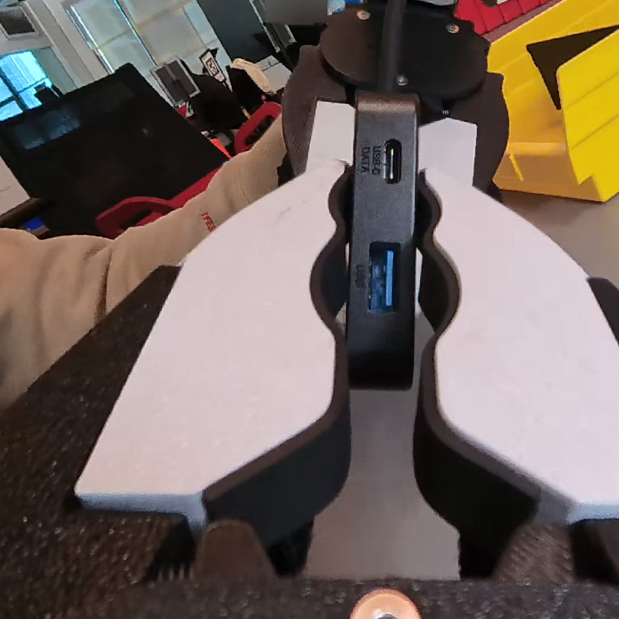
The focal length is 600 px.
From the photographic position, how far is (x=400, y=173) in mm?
114

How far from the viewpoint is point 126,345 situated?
86 millimetres

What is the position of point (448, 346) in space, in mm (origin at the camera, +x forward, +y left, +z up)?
(82, -19, -4)

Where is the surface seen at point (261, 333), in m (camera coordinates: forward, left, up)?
(0.086, 0.006, -0.002)

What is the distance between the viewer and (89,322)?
46.2 centimetres

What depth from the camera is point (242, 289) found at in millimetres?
93

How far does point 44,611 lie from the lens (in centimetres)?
6.3

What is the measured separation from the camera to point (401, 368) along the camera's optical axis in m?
0.119

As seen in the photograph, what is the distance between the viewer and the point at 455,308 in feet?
0.289

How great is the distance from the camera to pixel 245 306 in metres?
0.091

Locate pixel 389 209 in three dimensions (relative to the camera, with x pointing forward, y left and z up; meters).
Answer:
(0.114, -0.016, 0.020)

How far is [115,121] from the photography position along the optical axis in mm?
1311
